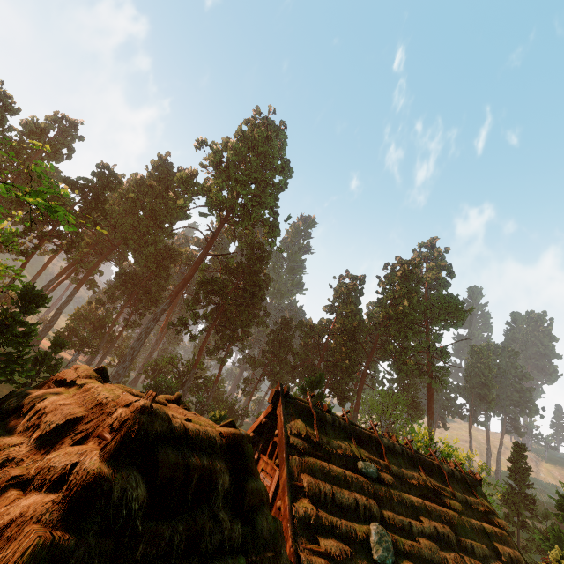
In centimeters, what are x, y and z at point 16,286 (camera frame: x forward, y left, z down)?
(1988, 1873, 34)

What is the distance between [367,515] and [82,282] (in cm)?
4615

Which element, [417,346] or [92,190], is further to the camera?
[417,346]

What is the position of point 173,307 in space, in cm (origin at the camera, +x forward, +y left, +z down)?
(5803, 2240, 517)

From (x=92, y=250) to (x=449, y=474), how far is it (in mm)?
49813

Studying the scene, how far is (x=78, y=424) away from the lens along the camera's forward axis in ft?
14.9

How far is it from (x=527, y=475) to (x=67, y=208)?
7004 cm

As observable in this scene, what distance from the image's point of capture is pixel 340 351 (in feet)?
162

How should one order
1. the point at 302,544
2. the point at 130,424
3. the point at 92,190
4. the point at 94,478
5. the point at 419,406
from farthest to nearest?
the point at 419,406 → the point at 92,190 → the point at 302,544 → the point at 130,424 → the point at 94,478

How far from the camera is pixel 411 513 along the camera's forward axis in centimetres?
1030

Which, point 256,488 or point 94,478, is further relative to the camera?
point 256,488

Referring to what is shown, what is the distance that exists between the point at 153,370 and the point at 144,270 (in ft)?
54.6

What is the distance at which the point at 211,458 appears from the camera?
5.21 meters

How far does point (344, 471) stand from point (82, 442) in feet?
29.3

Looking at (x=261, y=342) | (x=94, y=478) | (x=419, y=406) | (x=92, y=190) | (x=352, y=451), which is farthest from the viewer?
(x=261, y=342)

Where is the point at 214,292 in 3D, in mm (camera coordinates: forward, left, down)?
(40031, 9570, 1439)

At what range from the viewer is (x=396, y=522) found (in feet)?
31.0

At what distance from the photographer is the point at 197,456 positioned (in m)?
4.96

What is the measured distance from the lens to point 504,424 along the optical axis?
73.9 meters

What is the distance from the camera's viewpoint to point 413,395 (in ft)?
197

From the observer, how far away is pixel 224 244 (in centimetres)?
6781

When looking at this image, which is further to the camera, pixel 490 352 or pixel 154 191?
pixel 490 352

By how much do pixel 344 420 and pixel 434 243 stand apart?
213 ft
